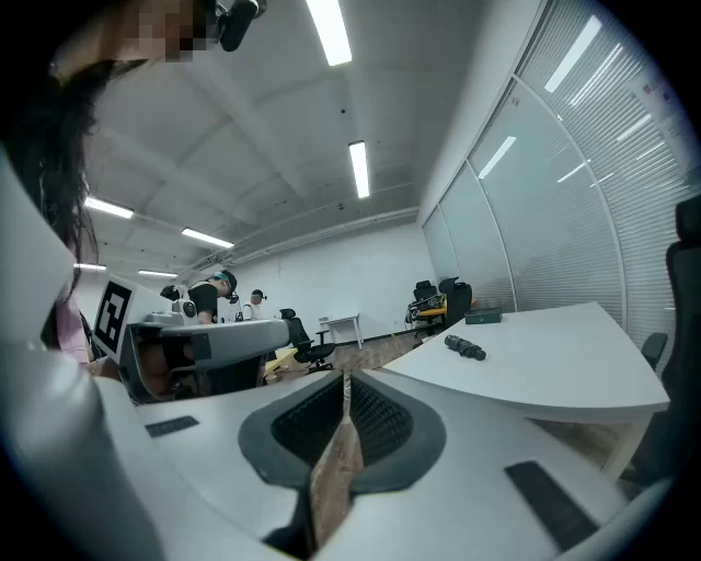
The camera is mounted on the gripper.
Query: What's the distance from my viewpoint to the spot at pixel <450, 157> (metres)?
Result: It's 1.664 metres away.
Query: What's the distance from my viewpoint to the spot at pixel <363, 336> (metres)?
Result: It's 3.715 metres away.
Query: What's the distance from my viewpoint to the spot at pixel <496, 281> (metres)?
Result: It's 1.521 metres away.
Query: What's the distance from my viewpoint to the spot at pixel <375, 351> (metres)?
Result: It's 2.986 metres away.
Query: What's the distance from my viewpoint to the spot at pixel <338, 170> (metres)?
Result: It's 2.918 metres away.
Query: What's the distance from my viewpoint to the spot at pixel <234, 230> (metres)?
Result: It's 3.798 metres away.
